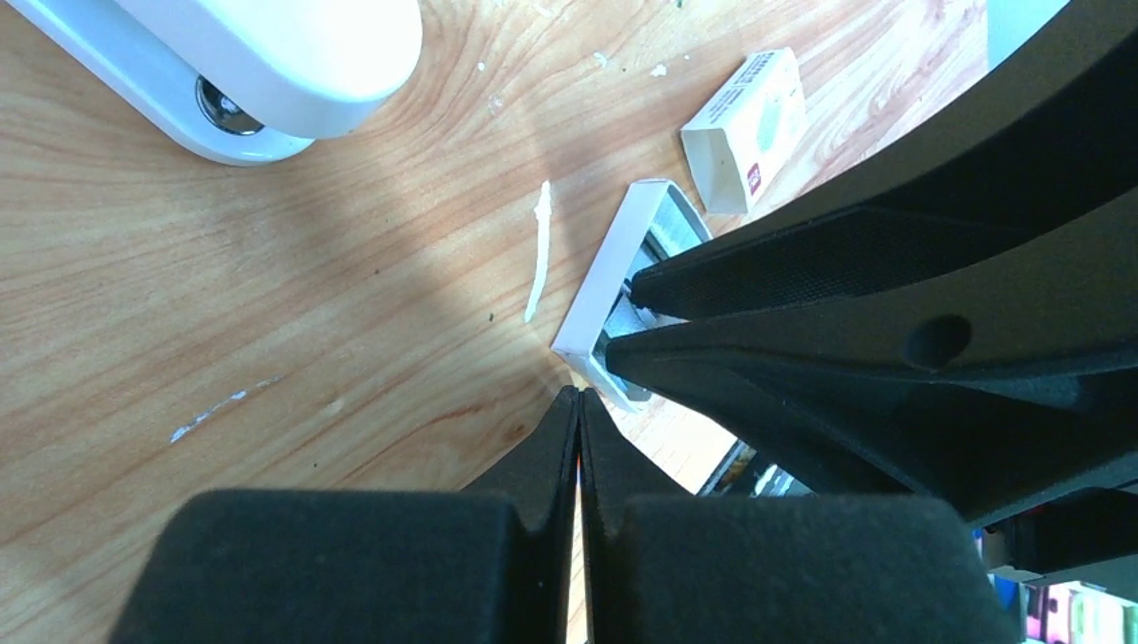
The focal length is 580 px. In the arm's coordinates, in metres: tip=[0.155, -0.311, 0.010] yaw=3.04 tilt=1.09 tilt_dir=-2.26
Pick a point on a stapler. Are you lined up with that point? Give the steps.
Stapler: pixel (254, 77)
Spot straight below the gripper: (576, 400)
Error right in the image: about -0.085 m
Error up in the image: about 0.050 m
Image right, in the arm's axes = (cos(yaw), sin(yaw)) = (cos(3.04), sin(3.04)) = (-0.995, 0.101)
Image up, in the arm's axes = (-sin(yaw), cos(yaw)) = (-0.101, -0.995)
Move = error right * image right + error up * image up = -0.085 * (-0.995, 0.101) + 0.050 * (-0.101, -0.995) = (0.080, -0.058) m
Goal = tip + move = (0.155, -0.311) + (0.080, -0.058) = (0.235, -0.369) m
Distance to move = sqrt(0.080^2 + (-0.058)^2) = 0.099 m
Lined up (within 0.02 m)? 0.099 >= 0.02, so no
